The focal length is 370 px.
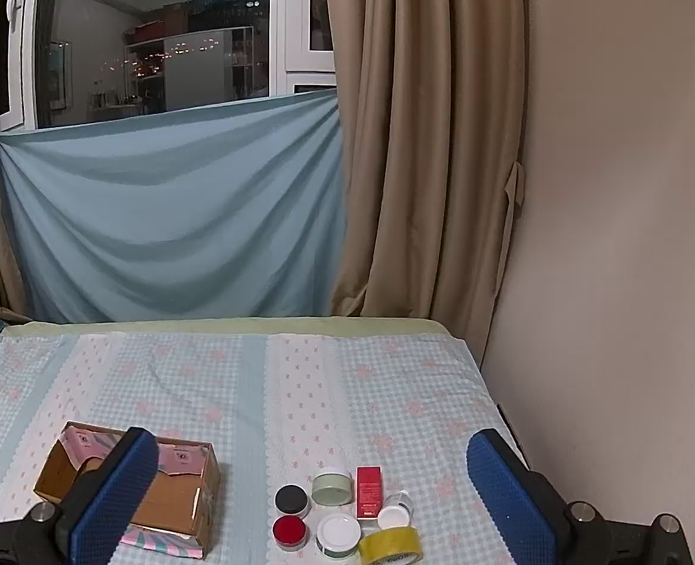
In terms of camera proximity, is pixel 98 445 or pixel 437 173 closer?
pixel 98 445

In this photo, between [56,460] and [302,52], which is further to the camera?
[302,52]

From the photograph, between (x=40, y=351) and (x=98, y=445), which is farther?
(x=40, y=351)

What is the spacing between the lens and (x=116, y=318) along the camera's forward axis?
1124 mm

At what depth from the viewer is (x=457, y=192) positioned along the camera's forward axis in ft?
3.333

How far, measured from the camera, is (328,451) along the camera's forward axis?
0.647 meters

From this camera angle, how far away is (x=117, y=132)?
35.30 inches

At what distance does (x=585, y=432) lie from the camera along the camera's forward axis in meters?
0.682

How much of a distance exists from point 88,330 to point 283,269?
63.6cm

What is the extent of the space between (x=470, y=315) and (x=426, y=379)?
457 millimetres

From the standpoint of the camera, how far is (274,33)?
86.5cm

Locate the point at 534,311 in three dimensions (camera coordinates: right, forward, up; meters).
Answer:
(0.529, 0.949, -0.070)

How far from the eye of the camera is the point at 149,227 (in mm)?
1038

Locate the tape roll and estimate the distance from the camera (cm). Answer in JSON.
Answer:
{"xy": [390, 548], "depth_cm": 40.0}

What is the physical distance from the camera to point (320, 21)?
0.856m

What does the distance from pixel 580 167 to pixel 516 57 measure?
35.4 centimetres

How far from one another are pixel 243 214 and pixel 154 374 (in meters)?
0.543

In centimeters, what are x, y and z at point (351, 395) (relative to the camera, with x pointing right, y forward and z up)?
(1.2, 78.4, -24.4)

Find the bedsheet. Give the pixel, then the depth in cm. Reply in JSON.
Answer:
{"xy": [249, 398], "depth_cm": 74.9}
